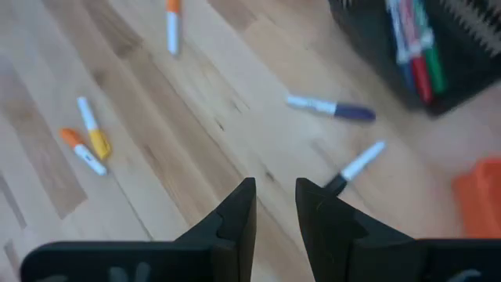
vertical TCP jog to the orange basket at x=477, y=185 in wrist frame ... down: 0.035 m
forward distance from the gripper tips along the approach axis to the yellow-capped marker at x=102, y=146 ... 0.184 m
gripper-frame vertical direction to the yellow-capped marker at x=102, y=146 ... down
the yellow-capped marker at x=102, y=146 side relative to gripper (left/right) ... left
